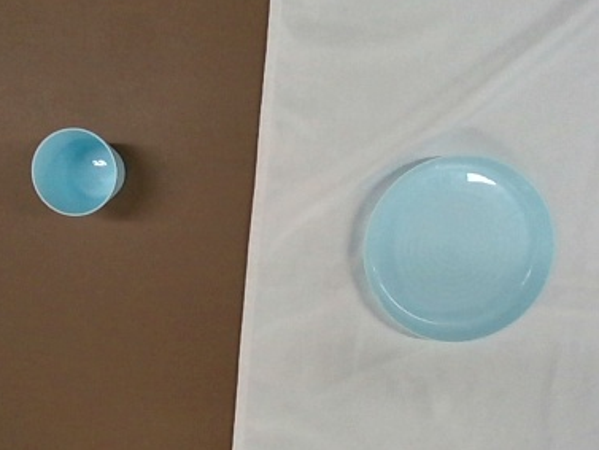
true width of the blue plate at (461, 232) (cm)	18.7
camera range to the blue plate at (461, 232) (cm)	60.6
the blue cup at (77, 169) real width (cm)	8.7
distance from camera to the cloth (cm)	57.7
est. distance the blue cup at (77, 169) to the blue plate at (461, 232) (cm)	38.7
